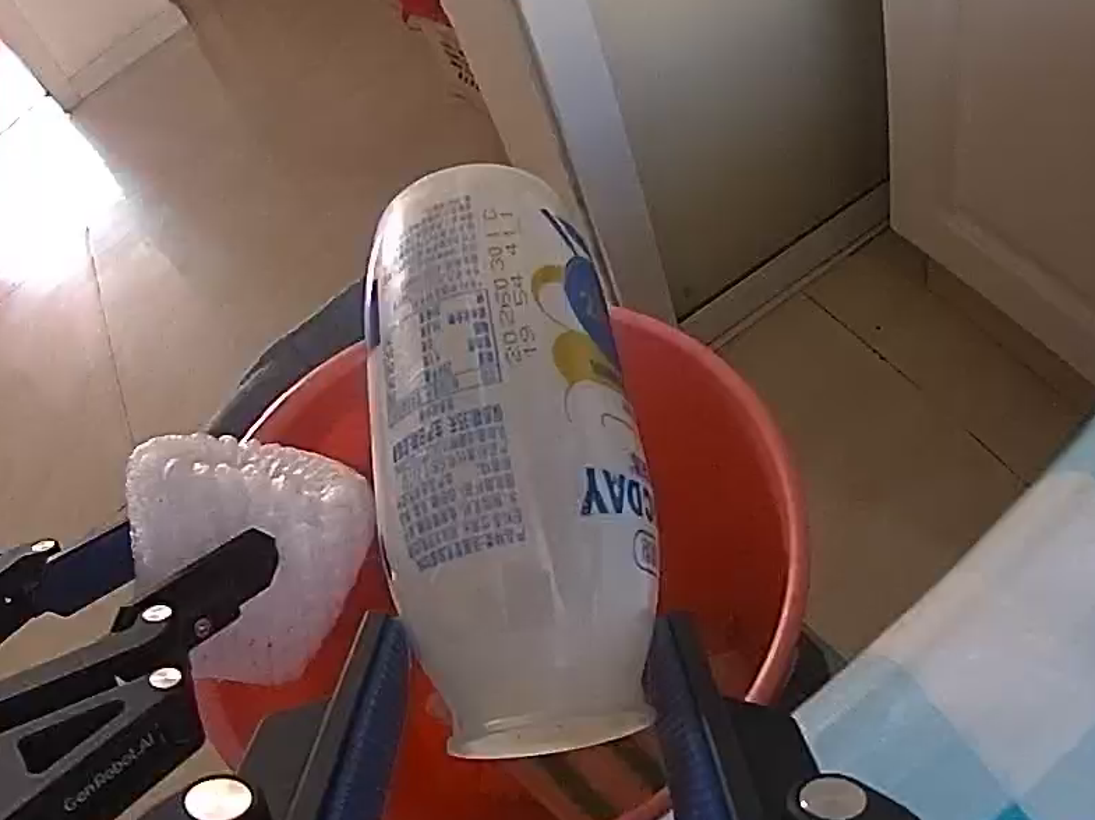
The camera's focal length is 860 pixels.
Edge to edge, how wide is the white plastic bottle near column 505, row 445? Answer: roughly 0.038 m
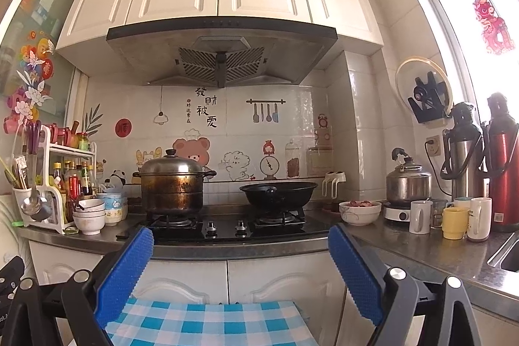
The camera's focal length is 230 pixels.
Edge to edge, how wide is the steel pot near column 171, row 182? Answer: roughly 0.267 m
